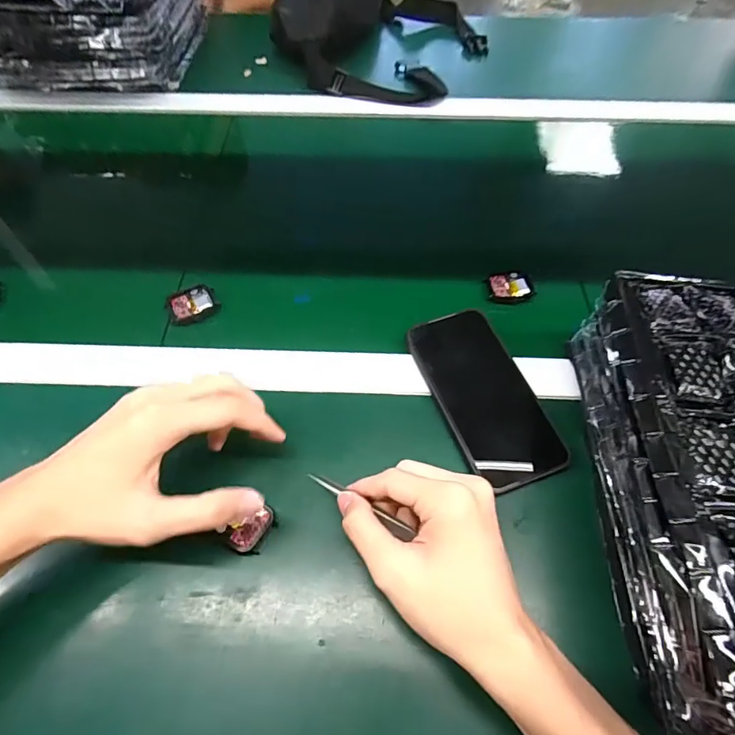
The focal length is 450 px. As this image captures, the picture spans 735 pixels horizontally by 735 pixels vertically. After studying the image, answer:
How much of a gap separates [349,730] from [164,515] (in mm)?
172

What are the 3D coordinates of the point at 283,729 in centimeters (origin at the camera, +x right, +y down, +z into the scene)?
(-5.1, 22.0, 26.5)

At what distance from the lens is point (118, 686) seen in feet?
0.924

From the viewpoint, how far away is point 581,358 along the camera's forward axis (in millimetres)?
382

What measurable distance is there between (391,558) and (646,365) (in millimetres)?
200

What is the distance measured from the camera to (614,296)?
0.321m

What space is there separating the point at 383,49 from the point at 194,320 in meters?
0.672

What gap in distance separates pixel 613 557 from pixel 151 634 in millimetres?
323

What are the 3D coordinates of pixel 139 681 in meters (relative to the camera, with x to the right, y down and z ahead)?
(-0.147, 0.204, 0.283)

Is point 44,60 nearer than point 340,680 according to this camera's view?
No

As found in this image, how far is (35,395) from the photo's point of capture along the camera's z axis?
0.377m

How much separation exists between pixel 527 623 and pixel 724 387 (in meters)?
0.191

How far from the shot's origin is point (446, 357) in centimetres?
39.5

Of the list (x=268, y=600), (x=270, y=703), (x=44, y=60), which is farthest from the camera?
(x=44, y=60)

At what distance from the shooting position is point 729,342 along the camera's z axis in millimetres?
300

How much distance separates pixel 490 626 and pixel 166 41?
0.804 meters

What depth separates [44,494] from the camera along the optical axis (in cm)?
25.6

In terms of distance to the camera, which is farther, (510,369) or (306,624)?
(510,369)

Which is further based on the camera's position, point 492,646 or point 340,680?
point 340,680

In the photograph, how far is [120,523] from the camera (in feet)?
0.817

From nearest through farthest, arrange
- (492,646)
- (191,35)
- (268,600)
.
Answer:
(492,646), (268,600), (191,35)

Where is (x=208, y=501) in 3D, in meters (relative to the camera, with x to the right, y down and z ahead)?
(-0.094, 0.080, 0.262)

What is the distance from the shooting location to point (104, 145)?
73.3 cm
